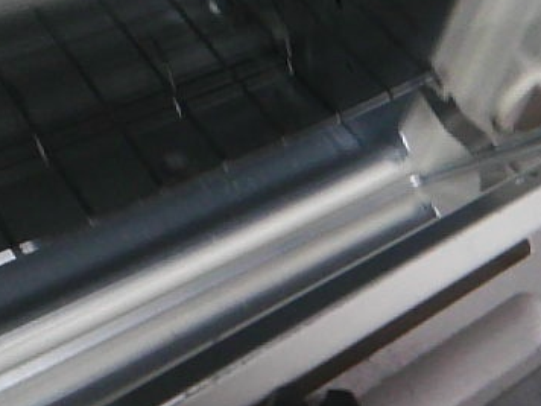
[request] From the camera's viewpoint, is the point at (x=455, y=236) closer in than the point at (x=205, y=283)? Yes or no?
[reply] Yes.
[request] Could you estimate how far the point at (x=8, y=315) is from the camera?
[reply] 8.8 inches.
[request] i need the depth for the point at (x=324, y=184)
[reply] 10.5 inches.
[request] How far away from the viewer does the point at (x=436, y=192) sit?
[reply] 10.6 inches.
[request] At what distance from the camera does the point at (x=538, y=379) appear?
[reply] 10.9 inches.
